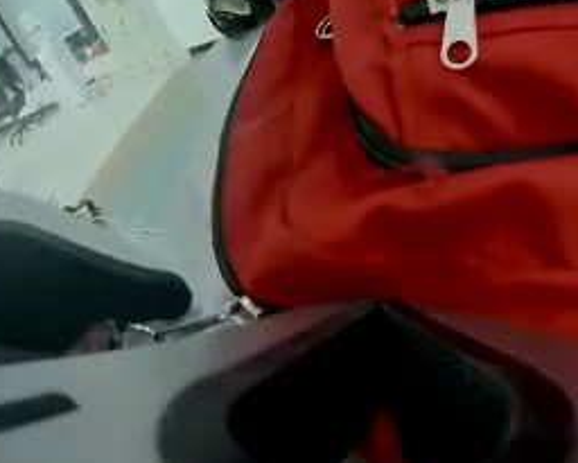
Operator: How far into the scene is the surface at 154,57, counting from the camera?
Robot: 2.90 m
Operator: How far does the surface at 391,48 sit from the surface at 154,57?
Robot: 3.41 m
Operator: Find the depth of the surface at 247,21.
Robot: 2.37 m
Operator: Need depth of the surface at 502,125 from the camera.
Robot: 0.10 m
Operator: Do you think the surface at 244,53 or the surface at 391,48 is closer to the camera?
Robot: The surface at 391,48
Operator: How far is the surface at 66,25 from where the picture was taken?
Robot: 3.53 m
